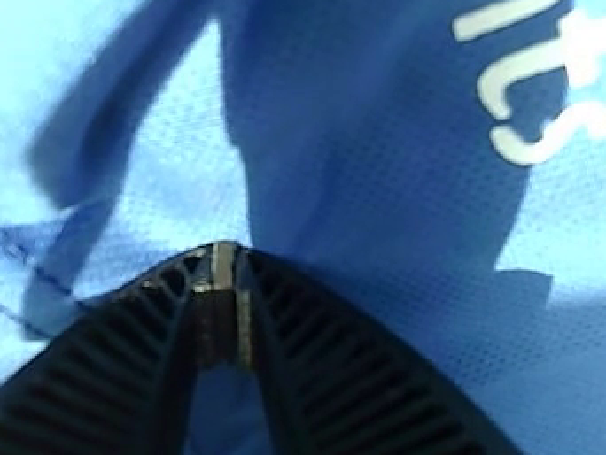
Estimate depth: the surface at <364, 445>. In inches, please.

The camera is 3.6 in from the surface at <364, 445>.

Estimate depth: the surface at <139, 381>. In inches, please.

The camera is 3.9 in from the surface at <139, 381>.

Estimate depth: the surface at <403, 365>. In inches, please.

The camera is 4.0 in from the surface at <403, 365>.

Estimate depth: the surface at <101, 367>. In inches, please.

The camera is 3.9 in from the surface at <101, 367>.

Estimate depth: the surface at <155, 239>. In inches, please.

The camera is 4.8 in from the surface at <155, 239>.

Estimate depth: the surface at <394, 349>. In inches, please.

The camera is 4.1 in from the surface at <394, 349>.

